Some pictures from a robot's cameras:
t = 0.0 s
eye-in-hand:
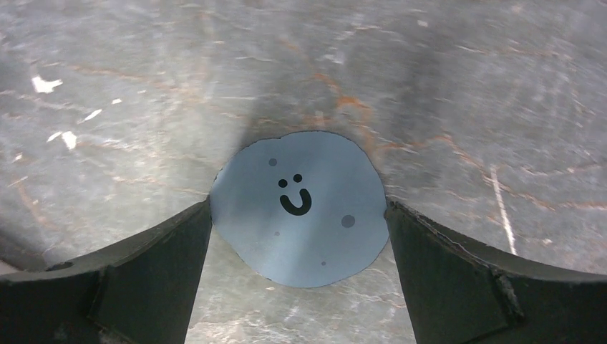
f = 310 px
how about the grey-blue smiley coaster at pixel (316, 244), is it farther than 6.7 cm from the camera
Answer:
Yes
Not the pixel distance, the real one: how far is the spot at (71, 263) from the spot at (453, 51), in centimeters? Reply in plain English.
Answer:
About 15.6 cm.
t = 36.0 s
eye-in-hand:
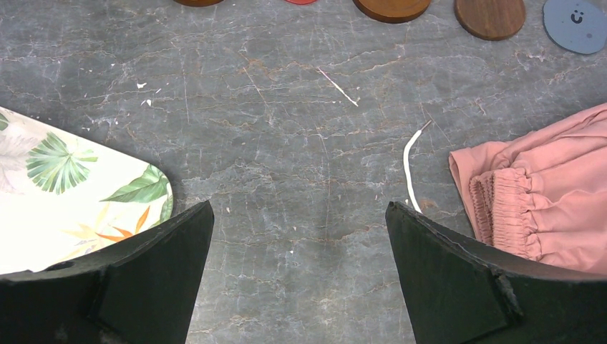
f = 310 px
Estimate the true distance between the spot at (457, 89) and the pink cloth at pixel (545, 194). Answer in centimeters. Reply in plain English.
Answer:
Roughly 14.9 cm.
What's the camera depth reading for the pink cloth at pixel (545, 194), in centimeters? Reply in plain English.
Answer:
The camera is 29.9 cm from the pink cloth at pixel (545, 194).
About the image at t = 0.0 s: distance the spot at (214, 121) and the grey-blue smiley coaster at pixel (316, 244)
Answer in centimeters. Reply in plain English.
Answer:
I'd say 7.8 cm.
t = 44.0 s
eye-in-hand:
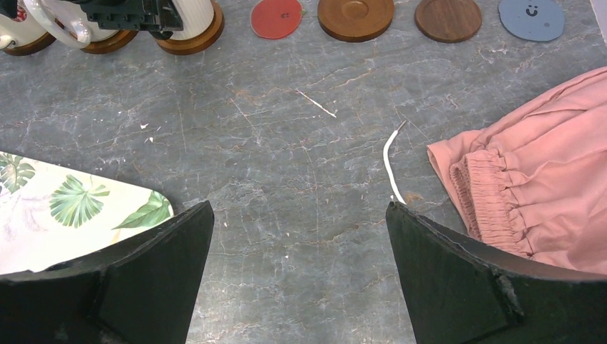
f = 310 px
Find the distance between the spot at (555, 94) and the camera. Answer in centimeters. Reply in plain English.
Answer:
34.3 cm, roughly.
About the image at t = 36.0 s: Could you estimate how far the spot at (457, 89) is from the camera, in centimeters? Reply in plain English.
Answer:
36.8 cm, roughly.
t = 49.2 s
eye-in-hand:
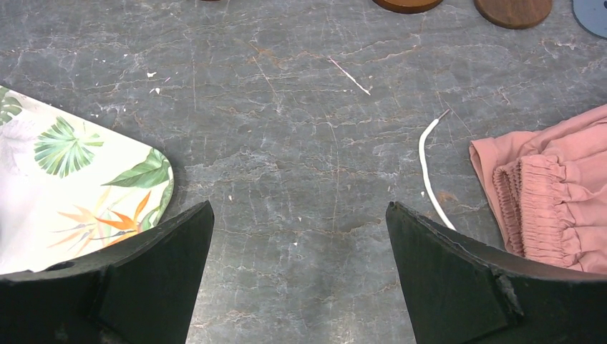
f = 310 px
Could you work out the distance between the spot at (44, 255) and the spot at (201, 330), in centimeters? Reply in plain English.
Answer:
~16.9 cm
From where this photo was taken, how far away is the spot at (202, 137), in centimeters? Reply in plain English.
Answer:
Roughly 33.2 cm.
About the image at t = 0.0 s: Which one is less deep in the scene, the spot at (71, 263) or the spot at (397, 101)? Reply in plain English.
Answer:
The spot at (71, 263) is the nearer one.
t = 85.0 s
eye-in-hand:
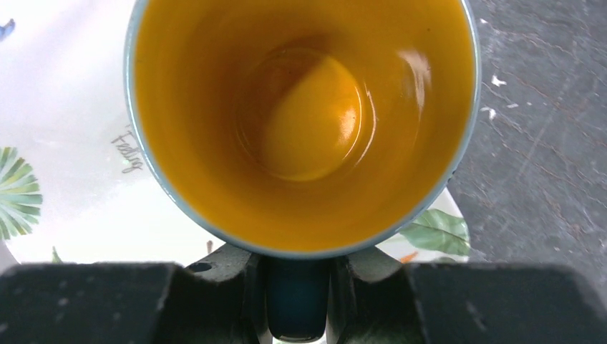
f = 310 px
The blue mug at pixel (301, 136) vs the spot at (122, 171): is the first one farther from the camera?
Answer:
No
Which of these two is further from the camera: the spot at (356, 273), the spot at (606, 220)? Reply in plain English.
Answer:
The more distant is the spot at (606, 220).
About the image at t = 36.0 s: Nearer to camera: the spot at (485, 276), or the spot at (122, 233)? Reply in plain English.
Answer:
The spot at (485, 276) is nearer.
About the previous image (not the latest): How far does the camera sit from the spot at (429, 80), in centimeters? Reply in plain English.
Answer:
34.5 cm or so.
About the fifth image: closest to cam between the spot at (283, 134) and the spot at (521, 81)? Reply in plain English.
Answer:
It looks like the spot at (283, 134) is nearer.
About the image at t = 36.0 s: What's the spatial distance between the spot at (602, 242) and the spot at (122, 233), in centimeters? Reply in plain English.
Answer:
~45.1 cm
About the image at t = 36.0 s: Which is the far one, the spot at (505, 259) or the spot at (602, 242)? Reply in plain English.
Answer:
Farther: the spot at (602, 242)
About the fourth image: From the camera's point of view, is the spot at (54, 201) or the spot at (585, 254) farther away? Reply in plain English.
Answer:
The spot at (54, 201) is farther.
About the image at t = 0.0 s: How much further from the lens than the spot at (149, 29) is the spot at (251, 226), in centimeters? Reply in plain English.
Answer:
Close to 2.6 cm.
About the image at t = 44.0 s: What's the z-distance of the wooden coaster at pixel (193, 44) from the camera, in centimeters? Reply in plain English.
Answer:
Maybe 44.3 cm.
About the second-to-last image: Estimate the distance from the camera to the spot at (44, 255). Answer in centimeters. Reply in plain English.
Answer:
Looks like 29.1 cm.
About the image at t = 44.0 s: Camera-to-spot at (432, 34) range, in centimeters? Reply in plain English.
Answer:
The spot at (432, 34) sits about 42.0 cm away.
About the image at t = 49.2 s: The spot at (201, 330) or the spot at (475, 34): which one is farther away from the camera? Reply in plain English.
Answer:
The spot at (475, 34) is the more distant one.
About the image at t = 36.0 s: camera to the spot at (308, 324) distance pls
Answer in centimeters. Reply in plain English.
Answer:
It's roughly 29.9 cm from the lens.
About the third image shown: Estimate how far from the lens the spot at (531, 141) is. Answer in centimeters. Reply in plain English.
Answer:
Approximately 31.8 cm.
